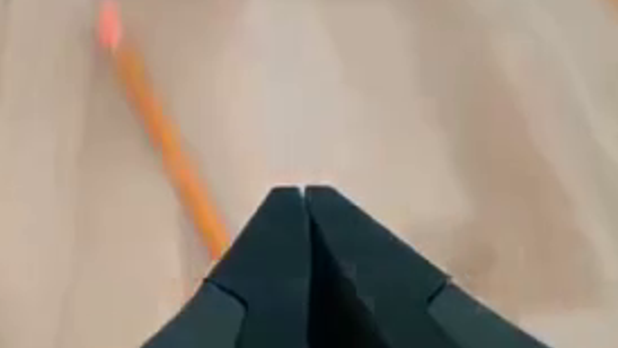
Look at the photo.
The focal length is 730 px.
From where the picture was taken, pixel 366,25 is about 43 centimeters away.
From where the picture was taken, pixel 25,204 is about 33 centimeters away.
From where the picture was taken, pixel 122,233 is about 32 centimeters away.
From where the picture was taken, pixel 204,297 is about 7 centimeters away.
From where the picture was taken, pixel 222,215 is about 34 centimeters away.
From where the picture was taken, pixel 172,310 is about 30 centimeters away.
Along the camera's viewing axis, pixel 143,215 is 33 centimeters out.
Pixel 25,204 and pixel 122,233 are 5 centimeters apart.
